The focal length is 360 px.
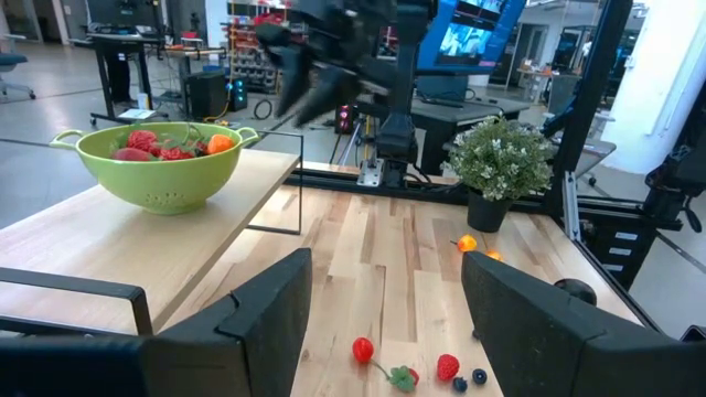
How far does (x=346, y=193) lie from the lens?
796 millimetres

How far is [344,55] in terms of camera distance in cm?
37.6

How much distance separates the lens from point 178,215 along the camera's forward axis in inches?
14.04

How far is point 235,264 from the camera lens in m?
0.526

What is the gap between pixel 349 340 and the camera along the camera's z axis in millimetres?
416

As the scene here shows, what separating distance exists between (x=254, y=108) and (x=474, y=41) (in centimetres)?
316.8

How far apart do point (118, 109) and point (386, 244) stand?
3952 millimetres

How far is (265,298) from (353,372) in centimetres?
34.4

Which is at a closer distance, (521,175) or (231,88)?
(521,175)

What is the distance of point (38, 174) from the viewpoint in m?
2.435

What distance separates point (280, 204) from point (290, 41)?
385mm

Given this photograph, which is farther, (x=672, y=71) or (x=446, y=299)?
(x=672, y=71)

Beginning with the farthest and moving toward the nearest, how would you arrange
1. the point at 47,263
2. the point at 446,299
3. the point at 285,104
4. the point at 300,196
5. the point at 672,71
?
1. the point at 672,71
2. the point at 300,196
3. the point at 446,299
4. the point at 285,104
5. the point at 47,263

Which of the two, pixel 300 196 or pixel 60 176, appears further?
pixel 60 176

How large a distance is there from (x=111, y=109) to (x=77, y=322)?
4.046 metres

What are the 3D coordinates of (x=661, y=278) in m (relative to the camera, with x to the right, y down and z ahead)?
(1.735, 0.432, 2.008)

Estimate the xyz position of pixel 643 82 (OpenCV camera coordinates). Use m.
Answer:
(2.659, -1.112, 3.266)

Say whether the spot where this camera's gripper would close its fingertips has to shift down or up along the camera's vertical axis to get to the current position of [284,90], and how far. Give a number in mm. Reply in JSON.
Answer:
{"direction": "up", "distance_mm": 141}

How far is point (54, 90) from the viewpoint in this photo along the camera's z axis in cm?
418.1

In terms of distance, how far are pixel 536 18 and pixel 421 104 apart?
3.732 meters

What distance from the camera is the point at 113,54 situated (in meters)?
3.387

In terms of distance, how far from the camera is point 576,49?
3850mm

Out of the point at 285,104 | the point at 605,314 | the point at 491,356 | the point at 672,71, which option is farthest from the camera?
the point at 672,71

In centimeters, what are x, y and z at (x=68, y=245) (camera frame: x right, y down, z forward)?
(-23.9, 3.6, 29.4)

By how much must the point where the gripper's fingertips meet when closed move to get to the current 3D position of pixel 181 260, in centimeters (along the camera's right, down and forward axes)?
(-15.1, 2.8, 17.8)

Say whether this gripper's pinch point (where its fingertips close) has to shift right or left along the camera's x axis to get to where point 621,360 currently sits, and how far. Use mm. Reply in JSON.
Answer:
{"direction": "right", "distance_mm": 28}

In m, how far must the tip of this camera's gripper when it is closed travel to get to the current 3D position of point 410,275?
0.448
